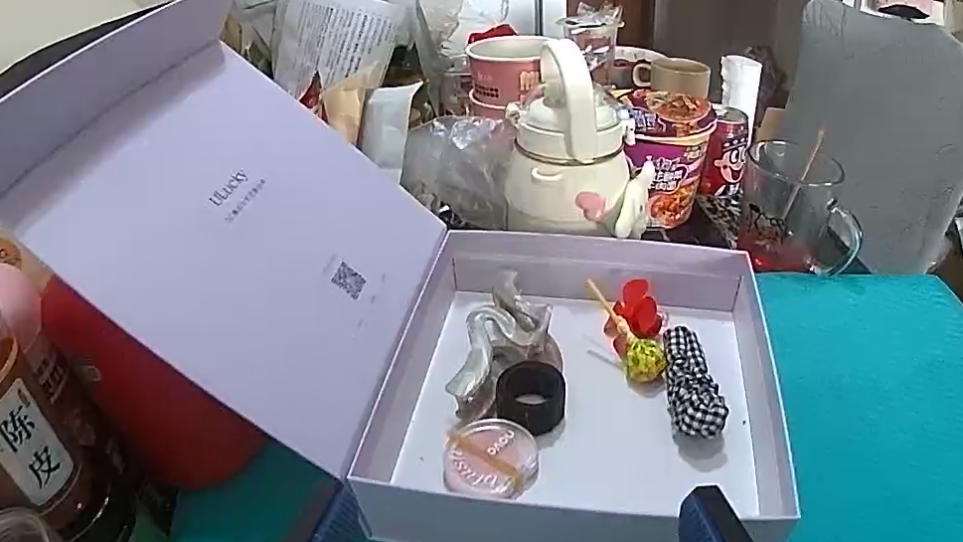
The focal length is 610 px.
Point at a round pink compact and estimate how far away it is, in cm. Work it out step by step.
Pixel: (490, 459)
Endpoints: (444, 458), (537, 458)
Size in pixels = 537 - 444 = 93 px
Actual size: about 5.3 cm
Depth = focal length * actual size / size in pixels = 610 * 5.3 / 93 = 34.8 cm
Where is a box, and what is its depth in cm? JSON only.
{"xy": [153, 168], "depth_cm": 27.9}
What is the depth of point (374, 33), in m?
0.509
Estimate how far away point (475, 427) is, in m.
0.360
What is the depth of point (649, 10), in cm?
349.3
